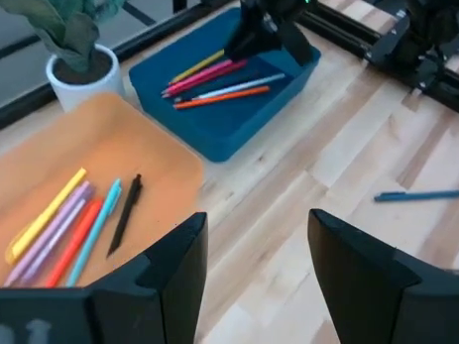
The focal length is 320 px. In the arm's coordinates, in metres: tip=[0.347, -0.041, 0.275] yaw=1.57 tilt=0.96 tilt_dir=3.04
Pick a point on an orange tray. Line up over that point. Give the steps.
Orange tray: at (101, 139)
Spot straight below the gripper: (200, 336)
Error right in the picture ≈ -0.154 m
Error up in the picture ≈ 0.249 m
Picture right, in the arm's axes = (cos(yaw), sin(yaw)) = (cos(1.57), sin(1.57)) = (0.001, 1.000)
Picture up, in the arm's axes = (-sin(yaw), cos(yaw)) = (-1.000, 0.001)
Move = error right · picture right + error up · picture up = -0.154 · (0.001, 1.000) + 0.249 · (-1.000, 0.001) = (-0.249, -0.154) m
New position = tip + move = (0.347, -0.041) + (-0.249, -0.154) = (0.098, -0.195) m
Length of the move = √((-0.249)² + (-0.154)²) = 0.293 m
Lined up to begin with (within 0.02 m)? 0.293 ≥ 0.02, so no
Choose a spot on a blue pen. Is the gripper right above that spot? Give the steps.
Blue pen: at (108, 206)
Spot straight below the gripper: (200, 336)
Error right in the picture ≈ -0.122 m
Error up in the picture ≈ 0.143 m
Picture right, in the arm's axes = (cos(yaw), sin(yaw)) = (cos(1.57), sin(1.57)) = (0.001, 1.000)
Picture up, in the arm's axes = (-sin(yaw), cos(yaw)) = (-1.000, 0.001)
Move = error right · picture right + error up · picture up = -0.122 · (0.001, 1.000) + 0.143 · (-1.000, 0.001) = (-0.143, -0.122) m
New position = tip + move = (0.347, -0.041) + (-0.143, -0.122) = (0.204, -0.163) m
Length of the move = √((-0.143)² + (-0.122)²) = 0.188 m
Lined up (within 0.02 m)? 0.188 ≥ 0.02, so no
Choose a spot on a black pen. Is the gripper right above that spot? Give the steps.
Black pen: at (137, 185)
Spot straight below the gripper: (200, 336)
Error right in the picture ≈ -0.092 m
Error up in the picture ≈ 0.175 m
Picture right, in the arm's axes = (cos(yaw), sin(yaw)) = (cos(1.57), sin(1.57)) = (0.001, 1.000)
Picture up, in the arm's axes = (-sin(yaw), cos(yaw)) = (-1.000, 0.001)
Move = error right · picture right + error up · picture up = -0.092 · (0.001, 1.000) + 0.175 · (-1.000, 0.001) = (-0.175, -0.092) m
New position = tip + move = (0.347, -0.041) + (-0.175, -0.092) = (0.172, -0.133) m
Length of the move = √((-0.175)² + (-0.092)²) = 0.198 m
Lined up (within 0.02 m)? 0.198 ≥ 0.02, so no
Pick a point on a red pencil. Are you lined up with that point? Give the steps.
Red pencil: at (88, 218)
Spot straight below the gripper: (200, 336)
Error right in the picture ≈ -0.142 m
Error up in the picture ≈ 0.125 m
Picture right, in the arm's axes = (cos(yaw), sin(yaw)) = (cos(1.57), sin(1.57)) = (0.001, 1.000)
Picture up, in the arm's axes = (-sin(yaw), cos(yaw)) = (-1.000, 0.001)
Move = error right · picture right + error up · picture up = -0.142 · (0.001, 1.000) + 0.125 · (-1.000, 0.001) = (-0.125, -0.142) m
New position = tip + move = (0.347, -0.041) + (-0.125, -0.142) = (0.222, -0.183) m
Length of the move = √((-0.125)² + (-0.142)²) = 0.189 m
Lined up (within 0.02 m)? 0.189 ≥ 0.02, so no
